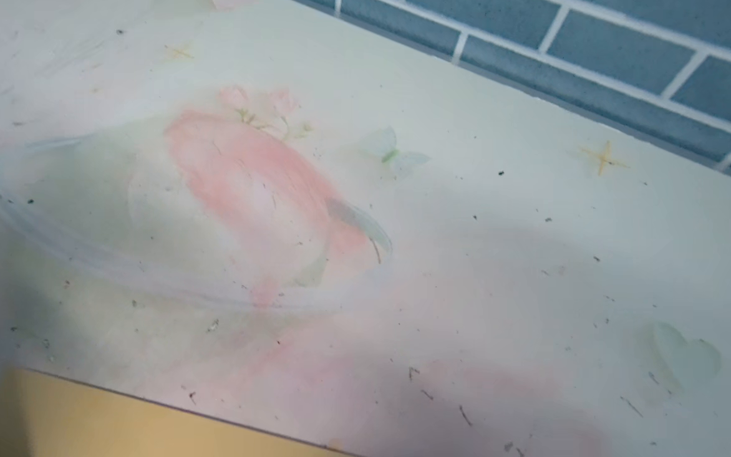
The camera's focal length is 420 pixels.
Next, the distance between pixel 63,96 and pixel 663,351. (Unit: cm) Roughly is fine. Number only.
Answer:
42
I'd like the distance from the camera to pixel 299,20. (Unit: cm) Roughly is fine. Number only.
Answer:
39
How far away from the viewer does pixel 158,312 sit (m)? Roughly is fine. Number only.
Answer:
0.21
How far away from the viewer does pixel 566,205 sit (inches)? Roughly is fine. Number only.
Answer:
12
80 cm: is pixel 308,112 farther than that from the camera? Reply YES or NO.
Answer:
NO
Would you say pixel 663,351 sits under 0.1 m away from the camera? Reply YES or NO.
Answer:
NO
